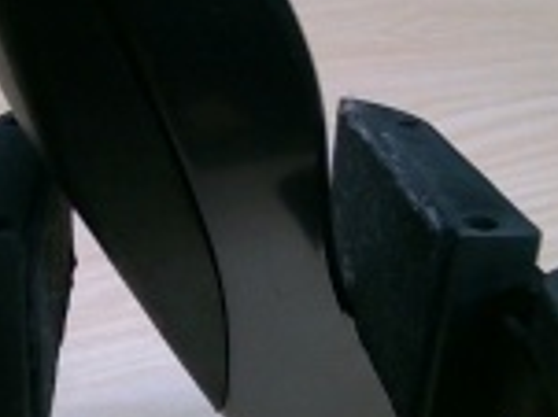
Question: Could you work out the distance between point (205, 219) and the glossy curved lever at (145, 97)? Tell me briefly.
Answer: Roughly 16 millimetres.

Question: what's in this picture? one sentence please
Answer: a close-up of a dark, glossy curved object between two black gripper fingers, with a pale wood-grain surface behind it.

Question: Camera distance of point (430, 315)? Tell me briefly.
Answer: Around 84 millimetres.

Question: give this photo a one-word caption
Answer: gripping

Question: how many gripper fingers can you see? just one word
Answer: two

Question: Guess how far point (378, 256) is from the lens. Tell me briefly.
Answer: The camera is 97 millimetres from point (378, 256).

